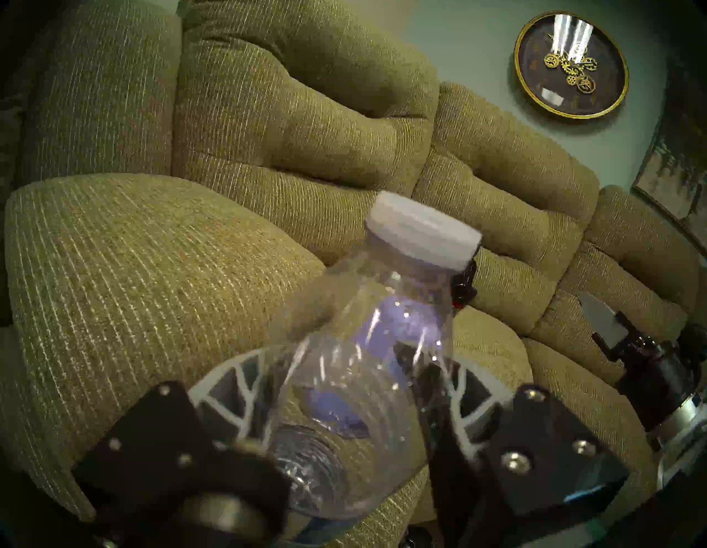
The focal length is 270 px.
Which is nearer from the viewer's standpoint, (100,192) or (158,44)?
(100,192)

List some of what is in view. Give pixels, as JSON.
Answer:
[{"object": "bottle", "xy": [363, 366]}]

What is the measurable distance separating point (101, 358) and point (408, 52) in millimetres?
902

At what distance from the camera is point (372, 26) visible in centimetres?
56.7

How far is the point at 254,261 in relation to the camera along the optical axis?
0.852 ft

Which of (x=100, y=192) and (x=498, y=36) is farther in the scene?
(x=498, y=36)

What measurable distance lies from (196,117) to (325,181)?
1.035 feet

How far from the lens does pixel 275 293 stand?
0.254m

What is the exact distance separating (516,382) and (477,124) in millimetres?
759

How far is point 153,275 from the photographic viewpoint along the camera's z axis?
7.20 inches

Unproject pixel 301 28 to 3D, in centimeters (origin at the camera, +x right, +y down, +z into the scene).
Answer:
(-10.1, -49.0, 46.5)

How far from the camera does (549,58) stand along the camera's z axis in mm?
1031

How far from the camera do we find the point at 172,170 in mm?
484

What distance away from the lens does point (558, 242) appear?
33.78 inches

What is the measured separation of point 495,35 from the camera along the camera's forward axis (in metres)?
1.154

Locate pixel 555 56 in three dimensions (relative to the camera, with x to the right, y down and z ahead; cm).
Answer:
(99.9, -106.1, 101.2)

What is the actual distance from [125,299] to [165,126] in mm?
461

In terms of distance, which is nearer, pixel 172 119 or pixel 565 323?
pixel 172 119
